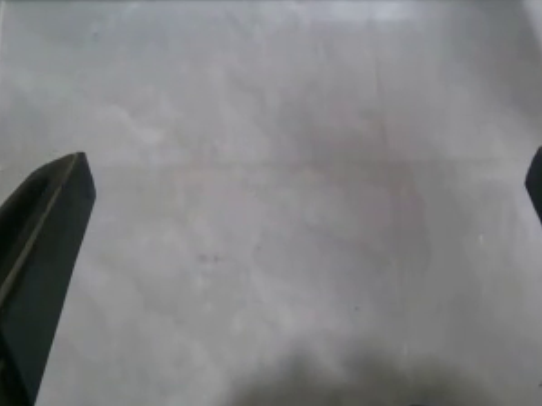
Tell me the distance between point (441, 176) and point (229, 376).
A) 40.1cm B) 18.8cm
Answer:
A
camera to point (167, 281) distance pls
A) 44.5cm B) 77.3cm C) 25.6cm D) 134.3cm
Answer:
B
If I'm looking through this camera, how far away is point (53, 140)?
A) 50.6cm B) 80.9cm
Answer:
B
Determine whether point (229, 376) is located at a distance greater than 180cm from the camera.
A) Yes B) No
Answer:
B
How far off is point (441, 176) from whoever took this picture?
A) 43.9cm B) 84.3cm
Answer:
B
how far away is point (417, 196) from the camera in this shot
A) 29.4cm B) 83.2cm C) 58.8cm D) 41.6cm
Answer:
B
Estimate the distance between the camera and point (200, 178).
A) 81.5cm B) 146.0cm
Answer:
A
